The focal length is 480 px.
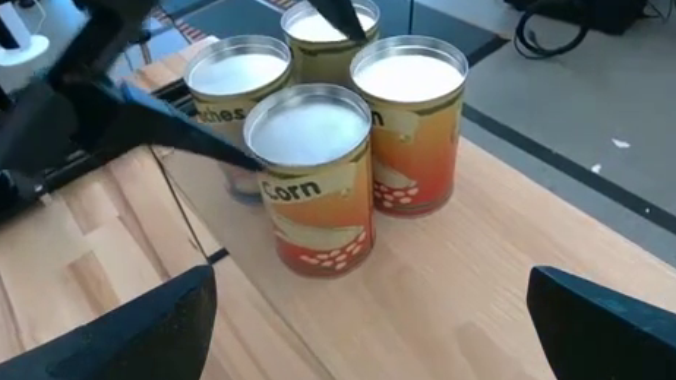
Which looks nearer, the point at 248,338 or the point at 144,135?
the point at 144,135

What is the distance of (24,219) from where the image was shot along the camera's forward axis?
573 millimetres

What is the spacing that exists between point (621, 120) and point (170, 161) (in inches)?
72.89

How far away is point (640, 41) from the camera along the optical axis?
210.7 cm

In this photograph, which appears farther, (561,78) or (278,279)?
(561,78)

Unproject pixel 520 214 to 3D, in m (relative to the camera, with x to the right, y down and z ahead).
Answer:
(0.123, 0.016, 0.321)

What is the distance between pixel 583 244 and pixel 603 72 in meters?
2.007

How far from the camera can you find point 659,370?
69mm

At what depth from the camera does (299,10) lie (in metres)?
0.342

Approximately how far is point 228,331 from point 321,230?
228 mm

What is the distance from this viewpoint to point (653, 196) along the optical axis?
60.39 inches

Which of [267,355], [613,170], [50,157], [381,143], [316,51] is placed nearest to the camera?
[50,157]

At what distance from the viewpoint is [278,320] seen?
17.63 inches

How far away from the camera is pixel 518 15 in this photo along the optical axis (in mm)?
2355

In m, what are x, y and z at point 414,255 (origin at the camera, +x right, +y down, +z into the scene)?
(0.049, 0.042, 0.306)

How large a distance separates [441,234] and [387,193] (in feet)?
0.149

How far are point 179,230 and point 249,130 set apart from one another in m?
0.324

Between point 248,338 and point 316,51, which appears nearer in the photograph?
point 316,51

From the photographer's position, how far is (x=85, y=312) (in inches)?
18.72

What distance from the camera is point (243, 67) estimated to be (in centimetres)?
30.2

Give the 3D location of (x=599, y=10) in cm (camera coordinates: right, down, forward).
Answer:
(114.7, -78.7, 209.6)

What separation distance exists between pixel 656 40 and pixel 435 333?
94.32 inches

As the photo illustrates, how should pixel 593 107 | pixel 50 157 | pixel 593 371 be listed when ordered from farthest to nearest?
pixel 593 107
pixel 50 157
pixel 593 371
